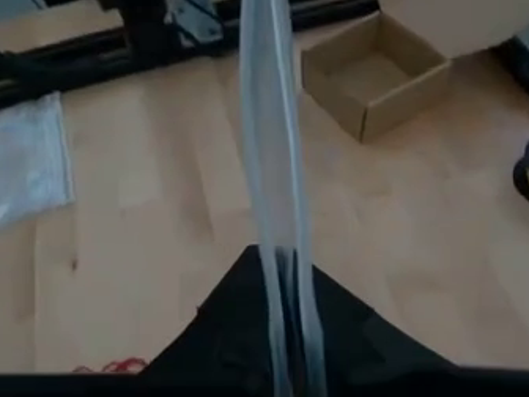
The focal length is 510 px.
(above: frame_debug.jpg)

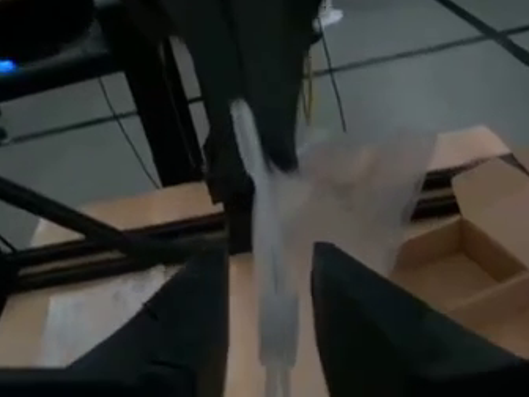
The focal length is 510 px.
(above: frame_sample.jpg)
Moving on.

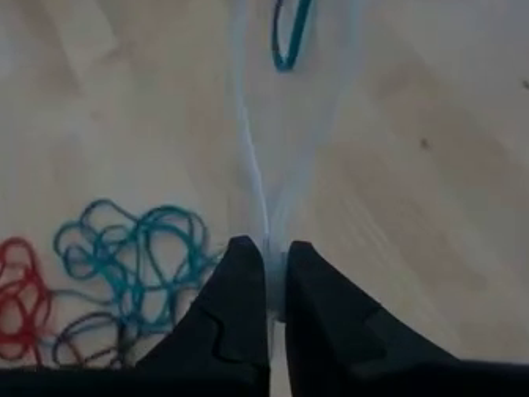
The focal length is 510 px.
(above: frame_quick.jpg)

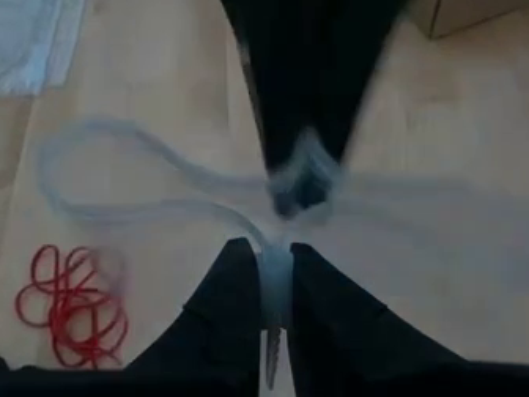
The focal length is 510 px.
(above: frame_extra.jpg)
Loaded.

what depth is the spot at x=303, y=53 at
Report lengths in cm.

9.7 centimetres.

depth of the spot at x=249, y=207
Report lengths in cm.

35.7 centimetres.

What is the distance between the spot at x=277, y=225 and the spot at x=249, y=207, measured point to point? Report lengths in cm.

2.5 centimetres.

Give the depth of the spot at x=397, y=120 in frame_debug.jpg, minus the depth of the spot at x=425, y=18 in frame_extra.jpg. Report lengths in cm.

11.6 centimetres.

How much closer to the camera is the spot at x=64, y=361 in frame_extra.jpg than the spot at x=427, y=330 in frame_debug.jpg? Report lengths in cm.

10.2 centimetres.

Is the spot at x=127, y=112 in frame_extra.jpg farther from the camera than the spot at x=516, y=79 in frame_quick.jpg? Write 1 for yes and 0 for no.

1

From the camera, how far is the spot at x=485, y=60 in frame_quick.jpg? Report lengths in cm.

33.5 centimetres.

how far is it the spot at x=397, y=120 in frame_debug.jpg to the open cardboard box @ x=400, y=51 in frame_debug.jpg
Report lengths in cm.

8.6 centimetres.

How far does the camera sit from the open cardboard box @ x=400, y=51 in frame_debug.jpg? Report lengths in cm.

55.1 centimetres.

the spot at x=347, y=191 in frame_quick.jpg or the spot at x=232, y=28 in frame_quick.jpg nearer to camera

The spot at x=347, y=191 in frame_quick.jpg.

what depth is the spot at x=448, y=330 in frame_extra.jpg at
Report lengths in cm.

30.6 centimetres.

